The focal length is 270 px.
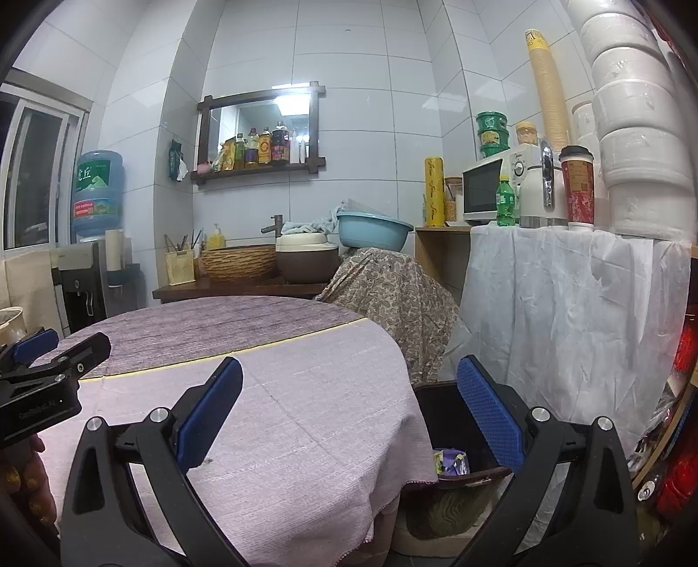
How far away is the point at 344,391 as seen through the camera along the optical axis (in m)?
0.31

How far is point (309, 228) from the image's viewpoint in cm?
102.3

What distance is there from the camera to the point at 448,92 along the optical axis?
1.15m

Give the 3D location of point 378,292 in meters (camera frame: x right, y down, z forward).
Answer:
(0.105, 0.041, 1.001)

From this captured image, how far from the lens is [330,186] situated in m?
1.37

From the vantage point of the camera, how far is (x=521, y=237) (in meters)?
0.57

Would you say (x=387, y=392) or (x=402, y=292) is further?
(x=402, y=292)

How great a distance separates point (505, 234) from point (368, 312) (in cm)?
56.9

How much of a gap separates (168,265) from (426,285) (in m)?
1.15

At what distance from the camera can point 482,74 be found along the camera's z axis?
959 millimetres

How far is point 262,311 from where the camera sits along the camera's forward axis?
0.64 m

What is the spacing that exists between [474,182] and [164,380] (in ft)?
3.71

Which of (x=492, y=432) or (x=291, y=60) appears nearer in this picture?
(x=492, y=432)

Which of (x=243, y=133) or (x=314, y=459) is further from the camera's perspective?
(x=243, y=133)

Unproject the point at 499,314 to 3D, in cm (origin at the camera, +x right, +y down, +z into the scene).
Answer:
(39.9, 8.9, 63.6)

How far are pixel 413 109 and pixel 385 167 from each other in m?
0.43

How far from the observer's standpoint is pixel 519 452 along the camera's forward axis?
54mm

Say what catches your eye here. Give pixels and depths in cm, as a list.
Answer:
- dark trash bin [449,418]: 56.8 cm
